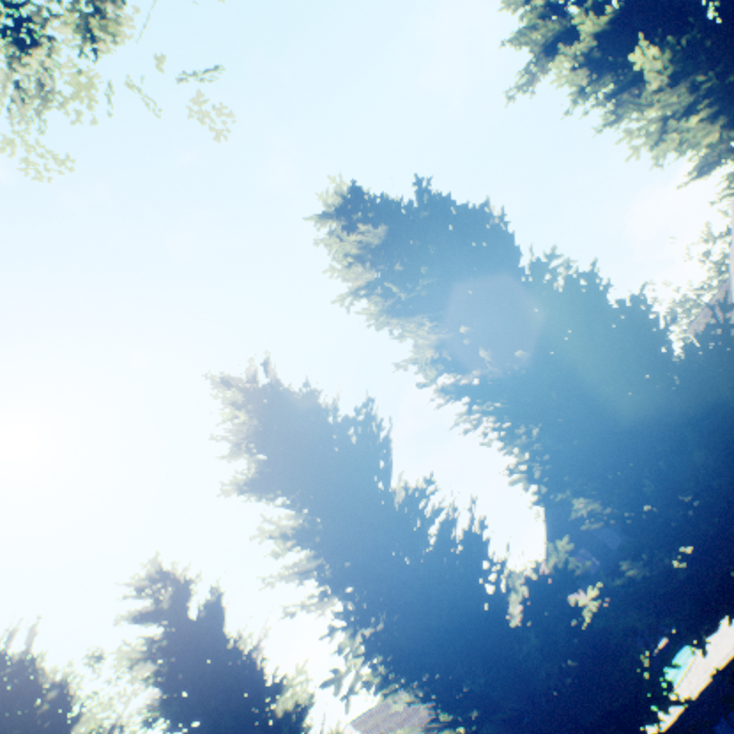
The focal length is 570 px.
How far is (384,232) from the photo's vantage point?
35.7 ft

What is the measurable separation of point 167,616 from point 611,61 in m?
14.9

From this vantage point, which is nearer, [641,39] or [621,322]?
[621,322]

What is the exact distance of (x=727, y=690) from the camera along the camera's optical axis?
402 inches

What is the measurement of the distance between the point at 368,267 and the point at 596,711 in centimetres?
860

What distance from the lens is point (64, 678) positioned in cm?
1557

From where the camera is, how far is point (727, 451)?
7746mm

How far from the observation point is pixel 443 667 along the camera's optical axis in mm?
9787

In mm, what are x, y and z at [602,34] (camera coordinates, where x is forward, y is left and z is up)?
(10812, -4676, 6584)

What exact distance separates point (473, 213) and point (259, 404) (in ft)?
23.1

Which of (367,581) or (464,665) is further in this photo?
(367,581)

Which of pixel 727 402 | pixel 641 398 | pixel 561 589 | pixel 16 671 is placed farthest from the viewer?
pixel 16 671

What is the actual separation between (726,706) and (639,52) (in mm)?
12057

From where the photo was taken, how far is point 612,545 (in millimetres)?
37198

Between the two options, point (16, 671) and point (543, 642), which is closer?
point (543, 642)

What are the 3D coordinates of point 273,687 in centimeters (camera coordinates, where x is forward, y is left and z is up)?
(1248, 198, -687)

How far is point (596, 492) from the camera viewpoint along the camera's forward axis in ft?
28.7

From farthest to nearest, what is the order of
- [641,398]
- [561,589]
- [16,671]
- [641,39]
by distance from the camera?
1. [16,671]
2. [641,39]
3. [561,589]
4. [641,398]

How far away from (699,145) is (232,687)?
1419 cm

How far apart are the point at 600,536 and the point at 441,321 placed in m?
33.0

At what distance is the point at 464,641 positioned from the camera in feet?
32.8

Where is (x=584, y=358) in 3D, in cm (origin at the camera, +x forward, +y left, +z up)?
(795, -312, 13)

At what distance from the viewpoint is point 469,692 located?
9766 millimetres
